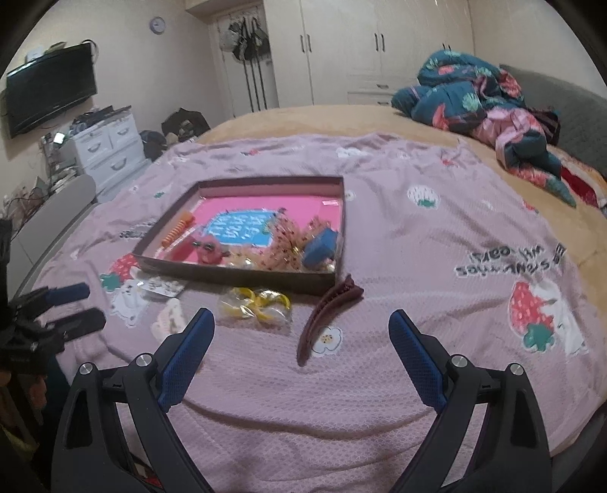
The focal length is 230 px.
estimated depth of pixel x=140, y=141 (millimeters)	1261
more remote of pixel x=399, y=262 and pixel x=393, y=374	pixel x=399, y=262
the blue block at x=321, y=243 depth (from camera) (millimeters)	241
